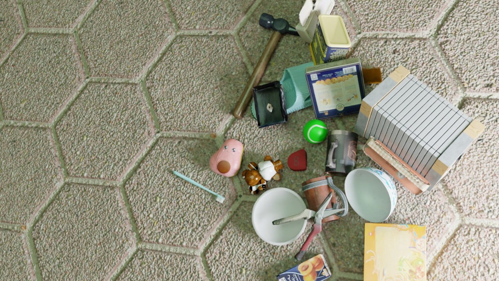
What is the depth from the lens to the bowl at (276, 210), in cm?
113.6
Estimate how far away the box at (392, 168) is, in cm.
103.8
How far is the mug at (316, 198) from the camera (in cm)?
109.4
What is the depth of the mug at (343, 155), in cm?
110.6
